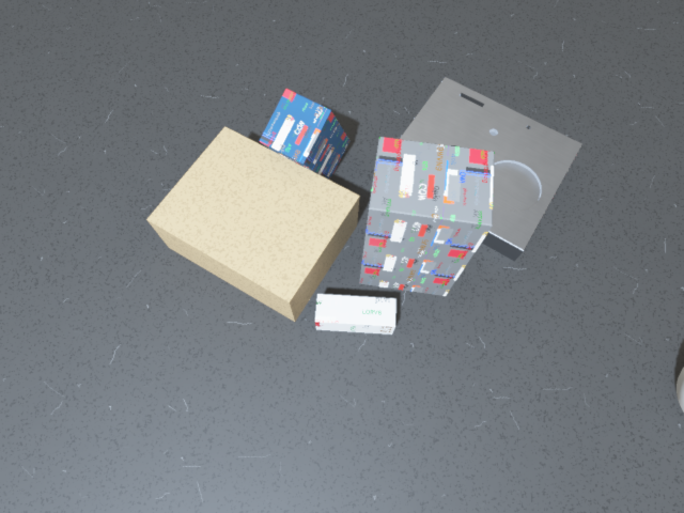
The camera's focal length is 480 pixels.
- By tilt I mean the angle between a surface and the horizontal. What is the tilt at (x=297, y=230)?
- 0 degrees
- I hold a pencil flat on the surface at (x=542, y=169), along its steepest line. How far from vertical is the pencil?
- 90 degrees
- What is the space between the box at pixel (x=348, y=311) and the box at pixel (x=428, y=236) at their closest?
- 1.7cm
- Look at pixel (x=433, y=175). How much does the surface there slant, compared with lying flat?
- 0 degrees
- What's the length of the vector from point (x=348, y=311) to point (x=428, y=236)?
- 10.1cm
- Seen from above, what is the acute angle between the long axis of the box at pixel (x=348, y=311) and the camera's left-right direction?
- 3 degrees
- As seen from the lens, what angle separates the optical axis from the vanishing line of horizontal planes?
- 67 degrees
